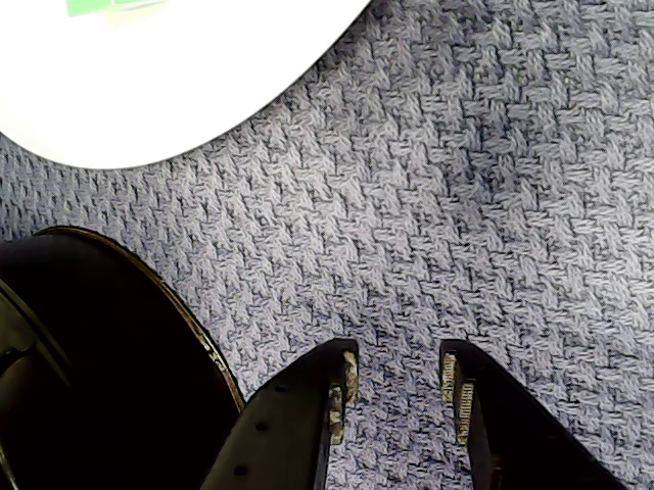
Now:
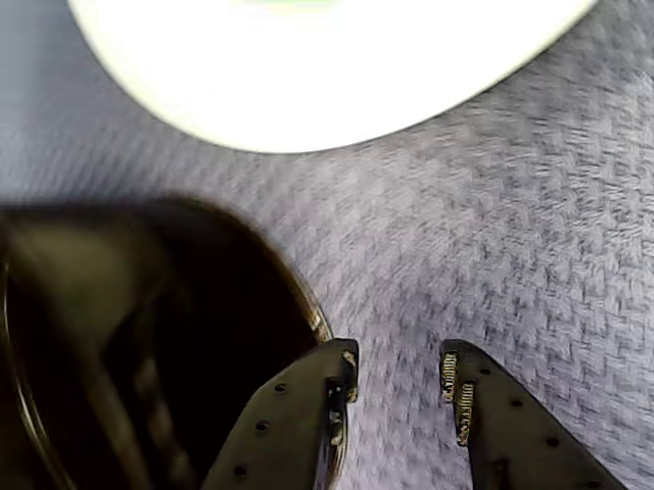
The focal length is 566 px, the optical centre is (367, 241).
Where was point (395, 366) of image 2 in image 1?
hidden
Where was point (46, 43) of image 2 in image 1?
out of view
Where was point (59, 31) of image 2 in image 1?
out of view
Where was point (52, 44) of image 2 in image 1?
out of view
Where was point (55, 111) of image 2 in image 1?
out of view
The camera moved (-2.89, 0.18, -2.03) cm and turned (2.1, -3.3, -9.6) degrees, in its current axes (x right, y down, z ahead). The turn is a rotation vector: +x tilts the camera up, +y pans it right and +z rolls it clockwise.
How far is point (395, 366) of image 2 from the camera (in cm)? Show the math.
Same point in image 1: hidden, so can't triangulate
Depth by eye ≈ 18.4 cm
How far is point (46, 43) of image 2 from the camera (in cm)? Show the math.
Same point in image 1: out of view, so can't triangulate
Depth by eye ≈ 23.9 cm
